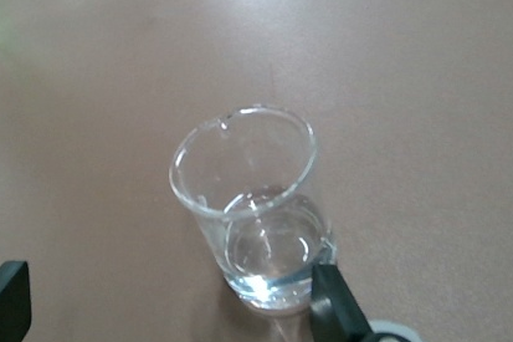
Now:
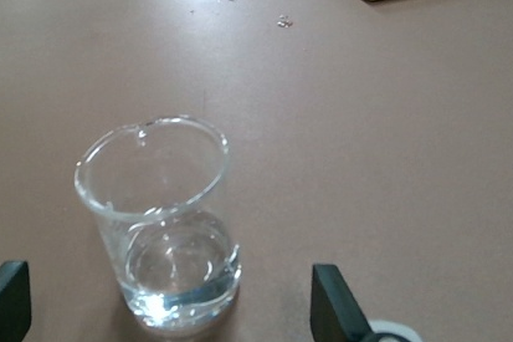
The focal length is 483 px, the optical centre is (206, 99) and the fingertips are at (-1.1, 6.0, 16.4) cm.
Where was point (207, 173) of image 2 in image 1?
[295, 159]
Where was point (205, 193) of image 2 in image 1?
[299, 183]
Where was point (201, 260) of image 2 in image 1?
[296, 239]
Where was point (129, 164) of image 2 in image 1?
[216, 157]
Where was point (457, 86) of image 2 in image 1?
out of view
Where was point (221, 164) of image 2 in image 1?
[310, 151]
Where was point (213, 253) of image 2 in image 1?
[306, 231]
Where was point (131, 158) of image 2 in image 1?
[216, 151]
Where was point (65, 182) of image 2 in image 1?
[151, 173]
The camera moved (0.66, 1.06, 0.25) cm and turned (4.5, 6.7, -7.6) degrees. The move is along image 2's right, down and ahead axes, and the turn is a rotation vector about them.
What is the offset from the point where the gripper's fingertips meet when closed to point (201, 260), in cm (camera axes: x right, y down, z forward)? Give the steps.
Same point in image 1: (296, 239)
Lens distortion: small
Without the rotation = (296, 239) rotated by (-4.5, -6.7, 7.6) degrees = (218, 286)
Parallax in y = 286 - 260 = 26 px
Pixels from centre = 286 - 99 = 187 px
Depth = (focal length × move down - pixels from centre × move ahead) / parallax = (483 × 1.06 - 187 × 0.25) / 26 = (511.98 - 46.75) / 26 = 465.23 / 26 = 17.9 cm
Right of the camera = (x - centre x) × depth / focal length = (201 - 206) × 17.9 / 483 = -0.2 cm
Down from the camera = (y - centre y) × depth / focal length = (260 - 99) × 17.9 / 483 = 6.0 cm
From the fingertips = (right, down, depth) - fingertips = (-0.2, 6.0, 17.9) - (-1.1, 6.0, 16.4) = (0.9, 0.0, 1.5) cm
Would the fingertips close on that exact spot? maybe
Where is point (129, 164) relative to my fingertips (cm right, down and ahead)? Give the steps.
Same point in image 1: (216, 157)
Lens distortion: small
Without the rotation = (216, 157) rotated by (-4.5, -6.7, 7.6) degrees = (149, 193)
Parallax in y = 193 - 164 = 29 px
Pixels from centre = 193 - 99 = 94 px
Depth = (focal length × move down - pixels from centre × move ahead) / parallax = (483 × 1.06 - 94 × 0.25) / 29 = (511.98 - 23.5) / 29 = 488.48 / 29 = 16.8 cm
Right of the camera = (x - centre x) × depth / focal length = (129 - 206) × 16.8 / 483 = -2.7 cm
Down from the camera = (y - centre y) × depth / focal length = (164 - 99) × 16.8 / 483 = 2.3 cm
From the fingertips = (right, down, depth) - fingertips = (-2.7, 2.3, 16.8) - (-1.1, 6.0, 16.4) = (-1.6, -3.7, 0.4) cm
Would the fingertips close on that exact spot? no
